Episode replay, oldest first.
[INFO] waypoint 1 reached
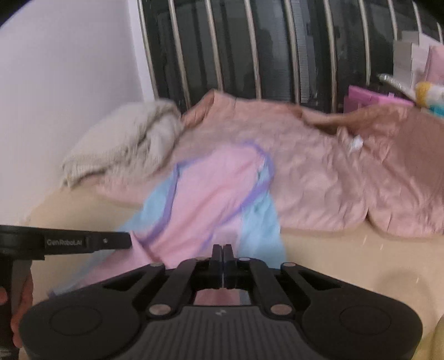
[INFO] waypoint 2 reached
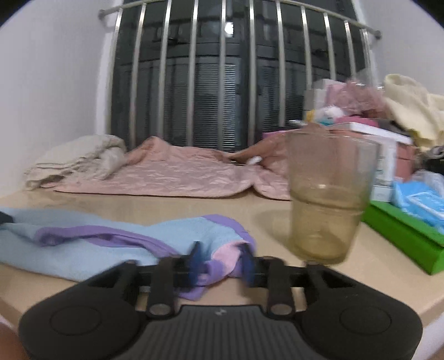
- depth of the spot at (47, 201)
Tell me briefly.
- 31.3 cm, roughly.
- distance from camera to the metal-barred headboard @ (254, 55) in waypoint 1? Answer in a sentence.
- It's about 54.8 cm away.
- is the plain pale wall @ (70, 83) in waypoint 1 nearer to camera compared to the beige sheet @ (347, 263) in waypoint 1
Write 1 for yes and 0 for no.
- 0
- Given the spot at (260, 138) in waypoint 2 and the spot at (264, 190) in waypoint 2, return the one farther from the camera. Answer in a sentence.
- The spot at (260, 138) in waypoint 2 is further away.
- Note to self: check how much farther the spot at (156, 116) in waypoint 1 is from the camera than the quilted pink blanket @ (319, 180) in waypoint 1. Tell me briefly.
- 17.2 cm farther.
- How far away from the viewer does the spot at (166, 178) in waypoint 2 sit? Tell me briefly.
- 46.5 cm.
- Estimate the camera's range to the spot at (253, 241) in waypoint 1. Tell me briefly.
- Somewhere near 21.9 cm.
